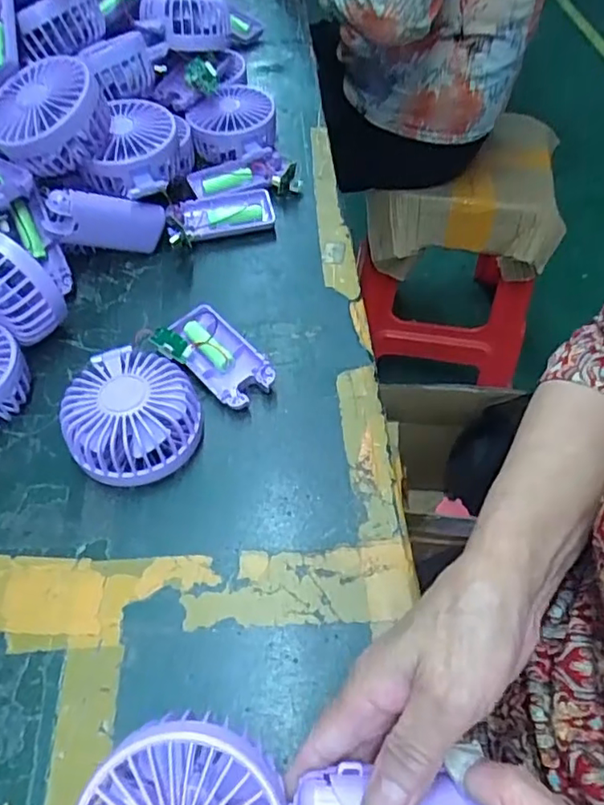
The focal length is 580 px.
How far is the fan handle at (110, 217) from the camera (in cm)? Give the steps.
Endpoints: (40, 210), (164, 229)
Real size ≈ 10.3 cm
Size in the image = sqrt((164 - 40)^2 + (229 - 210)^2) = 125 px
Distance from the camera = focal length * real size / size in the image = 580 * 10.3 / 125 = 47.8 cm
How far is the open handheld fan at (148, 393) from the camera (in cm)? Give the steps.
Endpoints: (76, 464), (234, 329)
Real size ≈ 14.2 cm
Size in the image = sqrt((234 - 76)^2 + (464 - 329)^2) = 208 px
Distance from the camera = focal length * real size / size in the image = 580 * 14.2 / 208 = 39.6 cm
